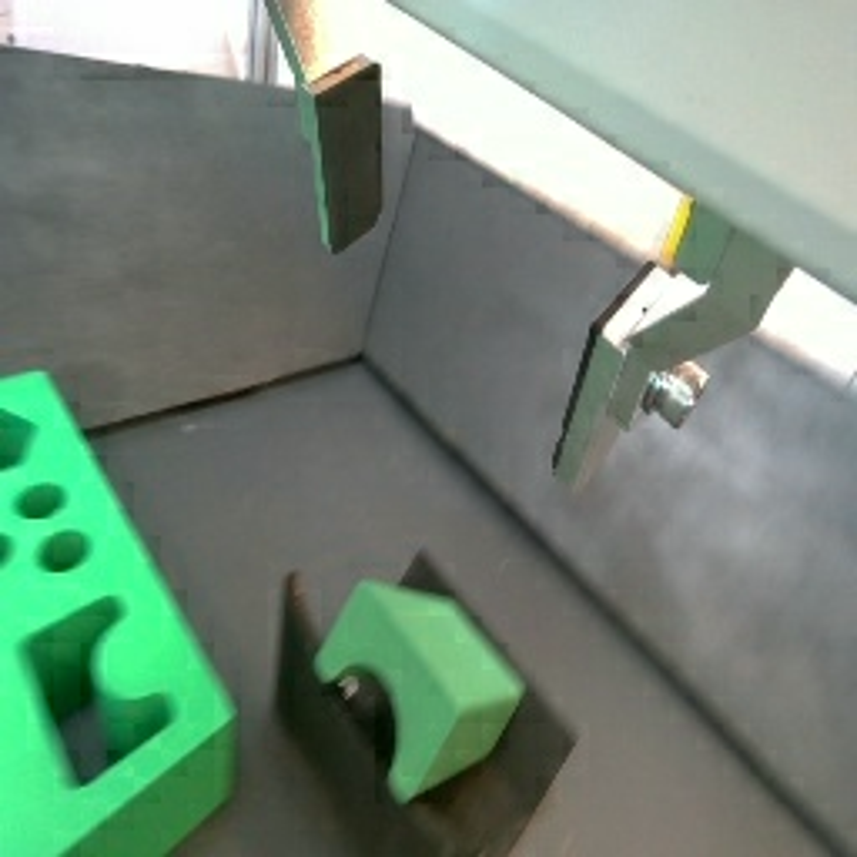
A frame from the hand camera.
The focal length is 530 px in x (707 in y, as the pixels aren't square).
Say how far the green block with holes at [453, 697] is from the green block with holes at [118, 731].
I get 14.6 cm.

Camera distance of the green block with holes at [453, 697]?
Depth: 19.7 cm.

